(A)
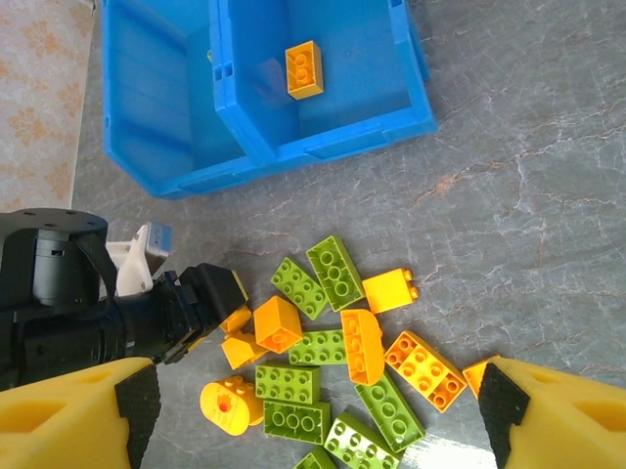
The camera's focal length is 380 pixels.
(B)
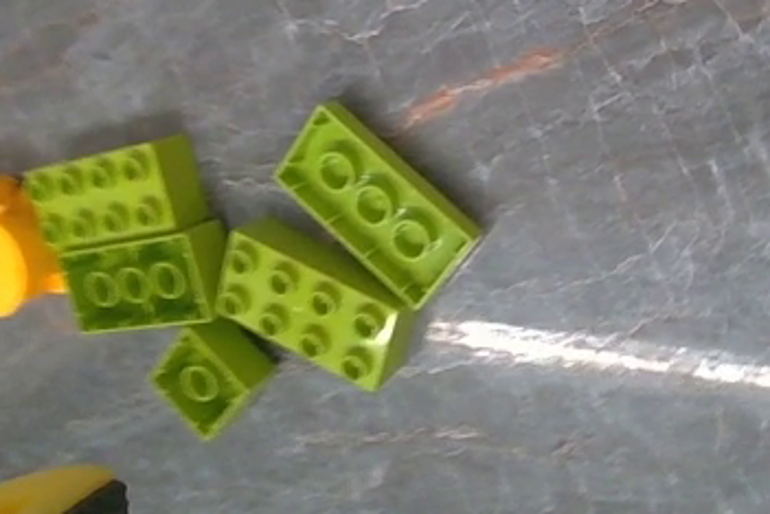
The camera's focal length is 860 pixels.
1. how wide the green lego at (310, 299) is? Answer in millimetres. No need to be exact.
37 millimetres
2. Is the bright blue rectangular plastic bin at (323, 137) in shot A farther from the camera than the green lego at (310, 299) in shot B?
Yes
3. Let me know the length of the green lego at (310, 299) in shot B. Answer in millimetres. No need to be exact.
67 millimetres
